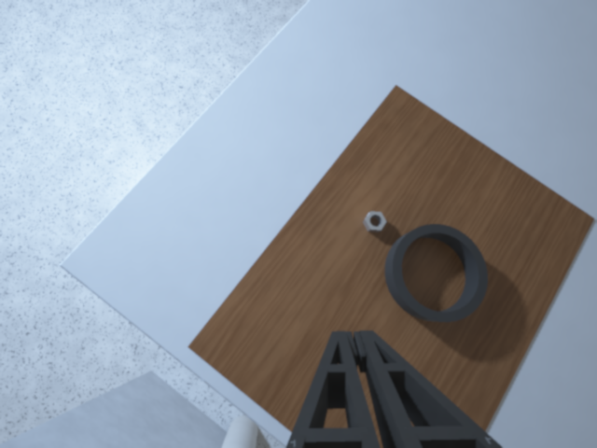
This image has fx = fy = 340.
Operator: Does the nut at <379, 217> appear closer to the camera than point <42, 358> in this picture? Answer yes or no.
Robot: Yes
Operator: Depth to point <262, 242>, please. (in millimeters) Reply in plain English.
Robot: From where the picture was taken, point <262, 242> is about 346 mm away.
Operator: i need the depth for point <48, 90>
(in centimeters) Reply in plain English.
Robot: The depth of point <48, 90> is 129.2 cm.
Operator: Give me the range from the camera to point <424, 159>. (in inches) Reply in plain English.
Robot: Point <424, 159> lies at roughly 15.0 in from the camera.
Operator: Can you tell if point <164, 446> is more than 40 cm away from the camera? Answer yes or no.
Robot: Yes
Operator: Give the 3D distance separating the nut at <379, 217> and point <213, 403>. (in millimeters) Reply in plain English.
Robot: The Euclidean distance from the nut at <379, 217> to point <213, 403> measures 979 mm.
